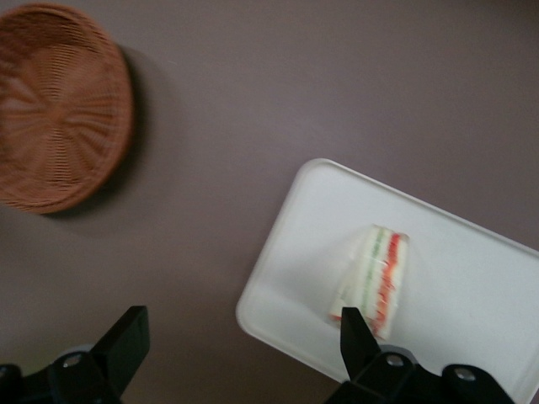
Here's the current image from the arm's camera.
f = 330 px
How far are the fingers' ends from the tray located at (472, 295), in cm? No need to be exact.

37 centimeters

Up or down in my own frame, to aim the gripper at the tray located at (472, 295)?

down

